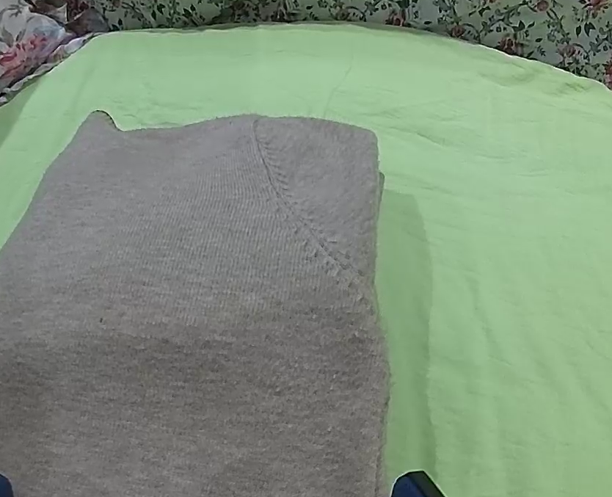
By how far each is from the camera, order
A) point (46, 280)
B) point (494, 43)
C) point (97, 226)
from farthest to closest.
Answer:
1. point (494, 43)
2. point (97, 226)
3. point (46, 280)

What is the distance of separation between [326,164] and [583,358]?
189 mm

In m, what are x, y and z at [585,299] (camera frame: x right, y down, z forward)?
(0.183, 0.021, 0.251)

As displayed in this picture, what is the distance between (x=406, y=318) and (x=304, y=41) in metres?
0.370

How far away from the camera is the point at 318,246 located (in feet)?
0.710

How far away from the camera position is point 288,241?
219mm

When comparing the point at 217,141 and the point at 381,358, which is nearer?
the point at 381,358

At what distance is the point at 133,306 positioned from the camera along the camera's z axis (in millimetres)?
187

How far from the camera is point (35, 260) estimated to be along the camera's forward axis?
20.4 centimetres

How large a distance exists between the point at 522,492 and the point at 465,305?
0.110 metres

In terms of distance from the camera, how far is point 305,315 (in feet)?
0.633

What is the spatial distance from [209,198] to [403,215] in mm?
134

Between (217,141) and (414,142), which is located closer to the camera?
(217,141)

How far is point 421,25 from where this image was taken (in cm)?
49.5

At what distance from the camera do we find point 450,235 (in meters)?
0.292

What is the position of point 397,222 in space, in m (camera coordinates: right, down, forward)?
(0.062, -0.019, 0.300)

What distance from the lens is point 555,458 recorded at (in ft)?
0.590

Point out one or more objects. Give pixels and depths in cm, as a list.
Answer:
- sheet (572, 338): 23.1 cm
